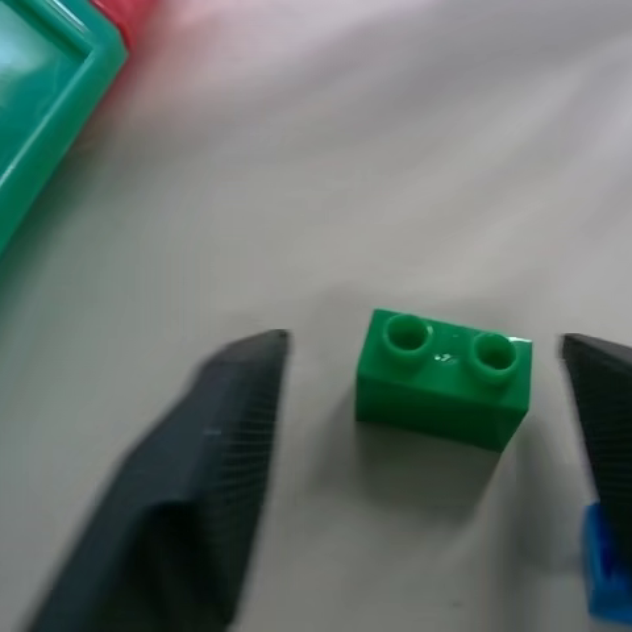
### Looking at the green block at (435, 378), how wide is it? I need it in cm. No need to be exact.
Maybe 3 centimeters.

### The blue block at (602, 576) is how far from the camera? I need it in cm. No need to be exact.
About 9 centimeters.

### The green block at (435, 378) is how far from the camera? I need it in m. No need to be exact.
Looks like 0.10 meters.

